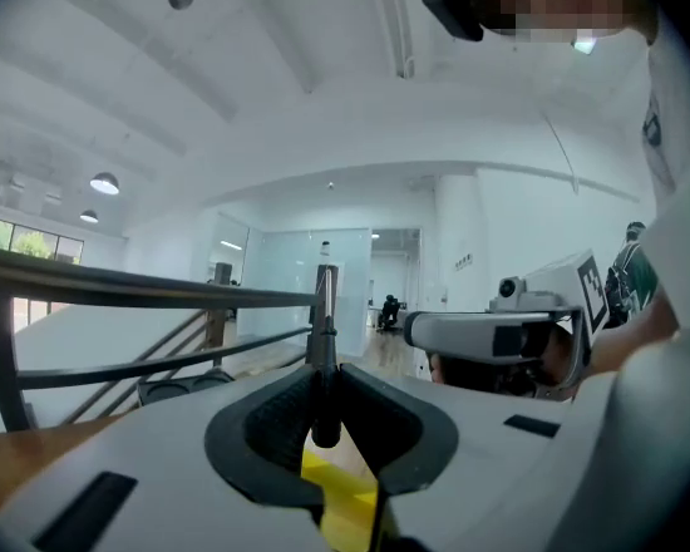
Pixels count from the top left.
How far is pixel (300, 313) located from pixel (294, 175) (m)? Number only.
2.68
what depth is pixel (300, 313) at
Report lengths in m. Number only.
3.79
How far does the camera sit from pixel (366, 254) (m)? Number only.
3.89
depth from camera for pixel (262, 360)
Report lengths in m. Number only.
2.92
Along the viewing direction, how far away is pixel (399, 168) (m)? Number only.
1.75
